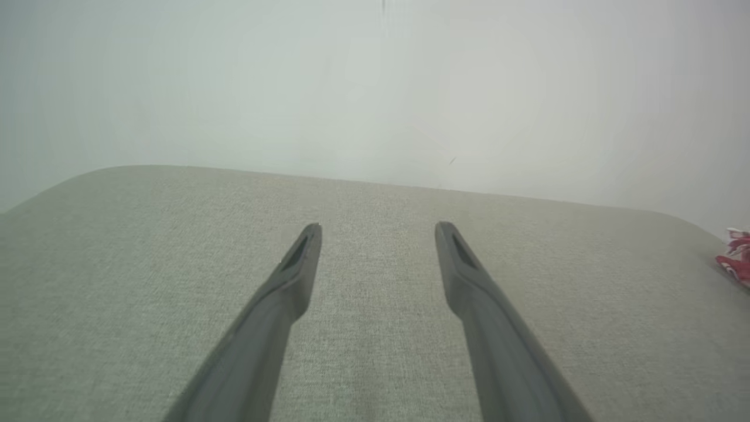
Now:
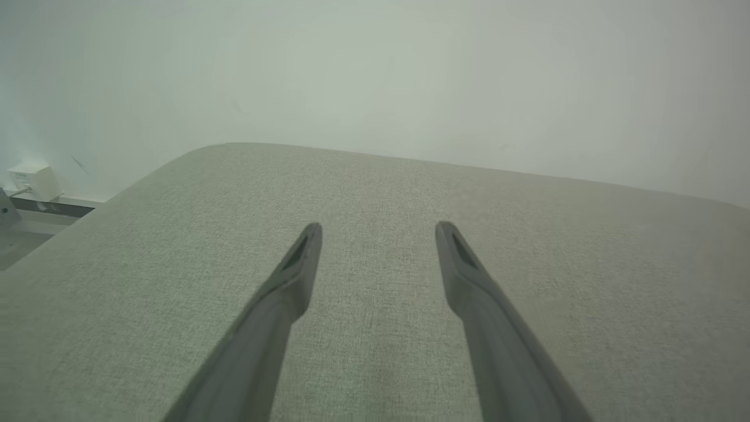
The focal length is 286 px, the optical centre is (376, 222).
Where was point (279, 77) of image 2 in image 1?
[192, 85]
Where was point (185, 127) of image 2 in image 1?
[78, 144]
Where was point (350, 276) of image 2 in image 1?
hidden
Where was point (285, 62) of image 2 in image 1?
[197, 68]
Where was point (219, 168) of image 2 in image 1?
[93, 206]
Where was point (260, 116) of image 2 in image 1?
[172, 131]
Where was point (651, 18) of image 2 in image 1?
[590, 33]
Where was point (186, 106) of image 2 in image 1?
[77, 119]
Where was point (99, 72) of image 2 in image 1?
out of view
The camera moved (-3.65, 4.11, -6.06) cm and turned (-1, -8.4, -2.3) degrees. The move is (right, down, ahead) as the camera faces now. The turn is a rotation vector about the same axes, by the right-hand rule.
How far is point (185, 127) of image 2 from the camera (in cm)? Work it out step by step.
In image 1: (78, 144)
Lens distortion: too large to triangulate
Estimated depth ≈ 64.3 cm
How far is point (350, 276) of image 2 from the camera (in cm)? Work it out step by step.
In image 1: hidden, so can't triangulate
Estimated depth ≈ 23.7 cm
